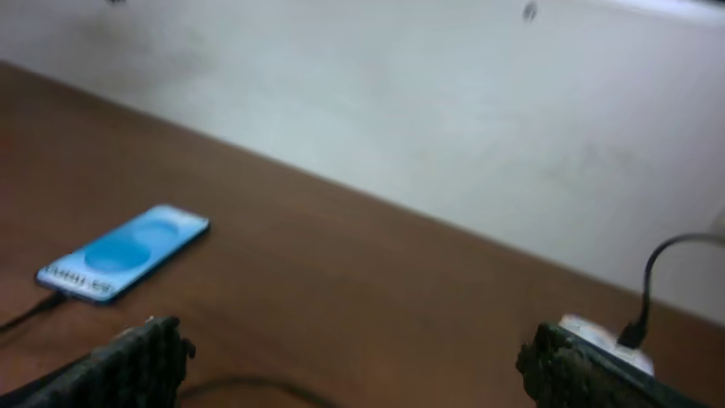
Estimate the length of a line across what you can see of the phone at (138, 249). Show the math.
True size ≈ 15.7 cm
Endpoints: (63, 291), (199, 216)
Apparent size = √((199 − 63)² + (291 − 216)²) = 155 px
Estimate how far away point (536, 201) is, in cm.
57.8
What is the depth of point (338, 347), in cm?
33.6
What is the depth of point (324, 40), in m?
0.595
